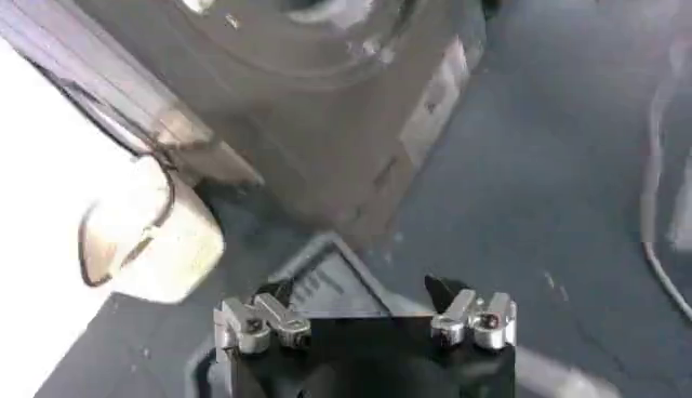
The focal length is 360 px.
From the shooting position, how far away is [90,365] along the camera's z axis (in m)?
0.845

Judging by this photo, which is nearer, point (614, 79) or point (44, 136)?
point (614, 79)

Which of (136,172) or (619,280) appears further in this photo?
(136,172)

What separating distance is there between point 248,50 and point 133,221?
0.618 m

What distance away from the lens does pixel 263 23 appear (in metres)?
0.443

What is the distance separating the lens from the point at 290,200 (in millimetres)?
528

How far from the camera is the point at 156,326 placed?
2.615 ft

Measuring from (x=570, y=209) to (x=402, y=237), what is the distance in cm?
25.4

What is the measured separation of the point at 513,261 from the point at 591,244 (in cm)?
10.0

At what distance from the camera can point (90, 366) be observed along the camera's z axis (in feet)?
2.766

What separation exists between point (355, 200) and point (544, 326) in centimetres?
31.8

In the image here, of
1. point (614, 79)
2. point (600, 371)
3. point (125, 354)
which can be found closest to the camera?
point (600, 371)

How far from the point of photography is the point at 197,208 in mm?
768

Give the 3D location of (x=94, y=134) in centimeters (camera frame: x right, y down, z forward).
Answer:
(-66.5, -18.2, 93.3)

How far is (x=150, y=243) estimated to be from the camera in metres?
0.671

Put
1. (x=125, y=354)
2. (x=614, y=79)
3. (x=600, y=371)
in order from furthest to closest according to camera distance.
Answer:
(x=125, y=354) → (x=614, y=79) → (x=600, y=371)

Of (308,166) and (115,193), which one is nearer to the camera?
(308,166)

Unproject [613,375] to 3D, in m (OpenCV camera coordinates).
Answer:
(0.297, 0.192, 0.395)

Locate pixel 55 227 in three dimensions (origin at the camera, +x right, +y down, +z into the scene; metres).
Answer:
(-0.750, 0.062, 0.911)

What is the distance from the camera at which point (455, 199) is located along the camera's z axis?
23.87 inches

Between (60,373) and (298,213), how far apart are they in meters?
0.841

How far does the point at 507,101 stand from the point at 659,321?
0.419 metres

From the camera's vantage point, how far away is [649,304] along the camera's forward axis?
0.413 m
